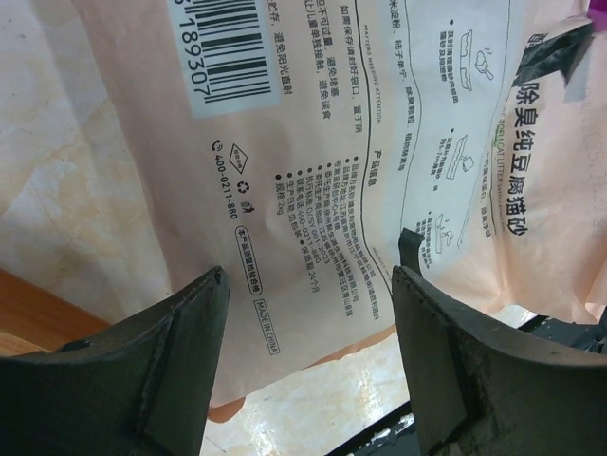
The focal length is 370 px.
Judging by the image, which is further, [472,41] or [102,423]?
[472,41]

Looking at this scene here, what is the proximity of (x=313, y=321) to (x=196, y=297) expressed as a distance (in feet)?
0.227

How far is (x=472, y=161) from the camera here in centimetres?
18.6

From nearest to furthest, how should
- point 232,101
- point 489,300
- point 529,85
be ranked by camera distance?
point 232,101 < point 529,85 < point 489,300

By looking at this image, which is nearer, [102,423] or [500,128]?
[102,423]

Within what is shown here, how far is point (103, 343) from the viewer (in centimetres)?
7.6

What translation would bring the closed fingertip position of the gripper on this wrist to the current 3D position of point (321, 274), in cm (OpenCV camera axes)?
(0.4, 0.0, 0.8)

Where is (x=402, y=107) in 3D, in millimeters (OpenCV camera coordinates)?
(38, -49, 151)

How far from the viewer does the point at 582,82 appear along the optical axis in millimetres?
218

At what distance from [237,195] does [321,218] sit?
3.7 cm

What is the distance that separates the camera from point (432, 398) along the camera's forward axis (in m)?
0.100

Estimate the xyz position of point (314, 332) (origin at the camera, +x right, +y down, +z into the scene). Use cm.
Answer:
(0.3, 4.7, 16.8)

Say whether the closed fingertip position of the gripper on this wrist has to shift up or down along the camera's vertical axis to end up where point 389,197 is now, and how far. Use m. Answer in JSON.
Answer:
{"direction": "up", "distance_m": 0.034}

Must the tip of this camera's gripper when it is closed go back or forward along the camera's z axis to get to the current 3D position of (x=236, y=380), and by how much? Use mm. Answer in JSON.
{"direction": "forward", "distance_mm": 22}

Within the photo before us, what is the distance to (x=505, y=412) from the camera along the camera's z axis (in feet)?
0.206

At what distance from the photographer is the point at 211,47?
0.412 ft

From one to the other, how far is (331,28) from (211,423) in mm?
220

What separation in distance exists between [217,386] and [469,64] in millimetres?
186

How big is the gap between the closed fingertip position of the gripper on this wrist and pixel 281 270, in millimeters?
13

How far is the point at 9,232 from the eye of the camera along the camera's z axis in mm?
162

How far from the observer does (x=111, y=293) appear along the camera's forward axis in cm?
18.5

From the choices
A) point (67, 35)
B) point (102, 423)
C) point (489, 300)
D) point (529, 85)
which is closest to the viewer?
point (102, 423)

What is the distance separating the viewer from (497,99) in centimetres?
17.5

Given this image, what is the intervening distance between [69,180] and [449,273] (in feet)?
0.669

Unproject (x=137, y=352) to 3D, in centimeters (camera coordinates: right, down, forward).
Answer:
(-3.4, 2.4, 7.2)

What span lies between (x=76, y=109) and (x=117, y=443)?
0.488 ft

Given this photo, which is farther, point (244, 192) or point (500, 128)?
point (500, 128)
